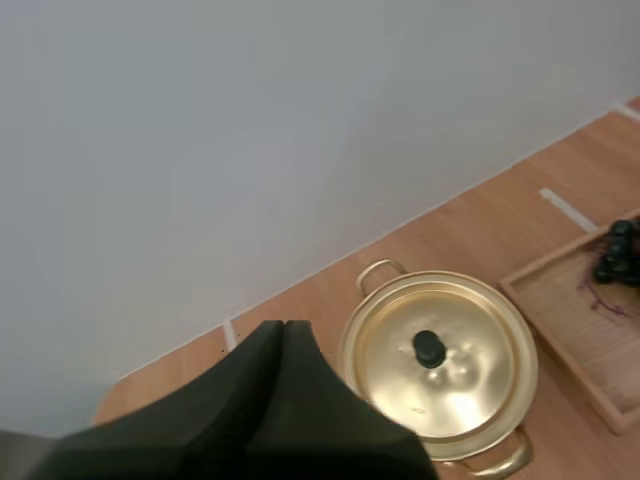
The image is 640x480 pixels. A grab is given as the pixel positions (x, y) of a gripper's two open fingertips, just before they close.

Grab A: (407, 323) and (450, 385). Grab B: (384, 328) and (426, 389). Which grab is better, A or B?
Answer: A

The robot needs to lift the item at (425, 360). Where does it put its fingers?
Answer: [[404, 360], [456, 346]]

